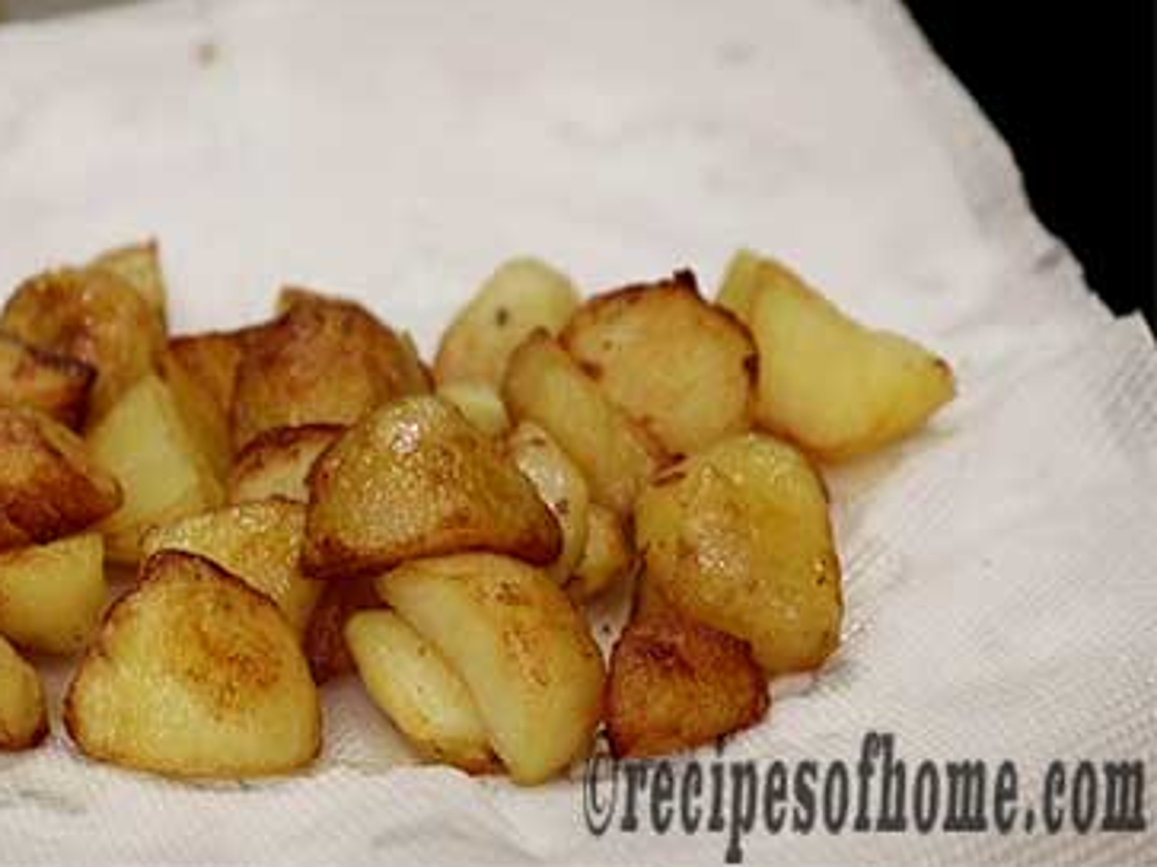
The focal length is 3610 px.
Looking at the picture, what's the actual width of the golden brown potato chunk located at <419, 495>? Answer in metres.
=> Approx. 0.037 metres.
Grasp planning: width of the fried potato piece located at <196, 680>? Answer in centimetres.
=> Approx. 3.9 centimetres.
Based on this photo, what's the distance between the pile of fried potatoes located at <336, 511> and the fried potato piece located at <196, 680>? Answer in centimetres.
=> Approx. 4.0 centimetres.
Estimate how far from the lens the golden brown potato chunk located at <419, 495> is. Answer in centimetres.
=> Approx. 60.2 centimetres.
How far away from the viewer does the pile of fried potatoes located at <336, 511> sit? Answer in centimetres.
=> Approx. 60.5 centimetres.
